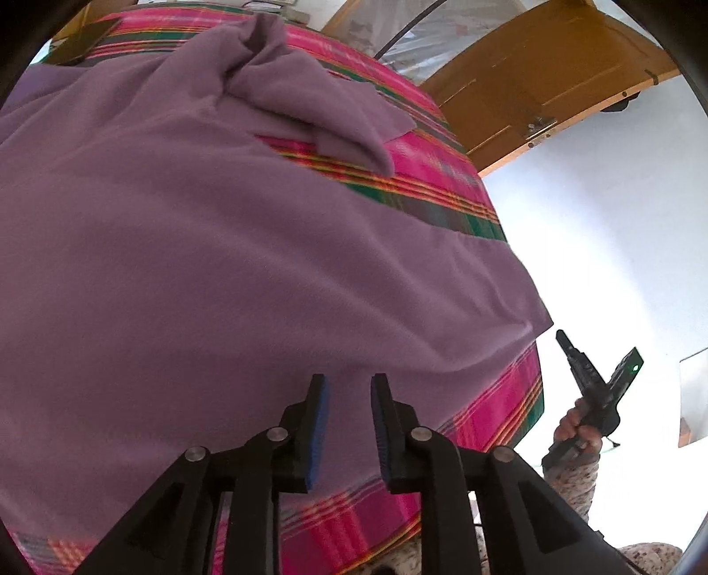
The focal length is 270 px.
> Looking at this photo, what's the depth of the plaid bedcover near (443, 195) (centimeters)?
27.1 centimeters
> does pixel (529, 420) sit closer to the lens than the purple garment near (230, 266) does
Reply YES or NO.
NO
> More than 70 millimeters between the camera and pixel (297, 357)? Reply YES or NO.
YES
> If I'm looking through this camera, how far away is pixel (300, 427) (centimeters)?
8.0 centimeters
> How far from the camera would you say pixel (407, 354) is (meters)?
0.149 meters
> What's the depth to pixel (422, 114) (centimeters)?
36.0 centimeters
